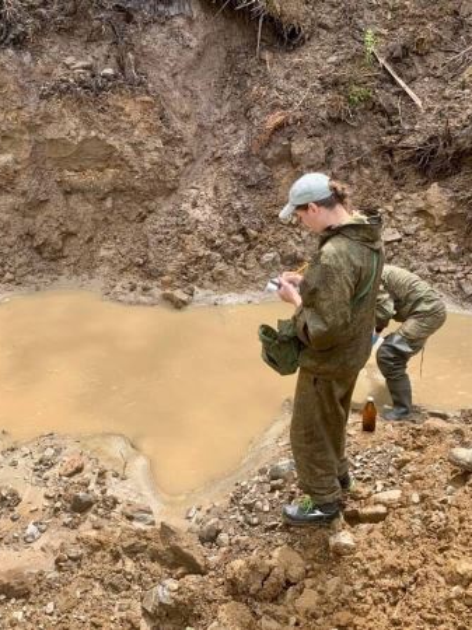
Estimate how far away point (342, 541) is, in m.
2.766
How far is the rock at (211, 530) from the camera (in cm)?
333.2
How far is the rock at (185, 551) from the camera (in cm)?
302.8
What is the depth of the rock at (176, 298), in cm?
671.1
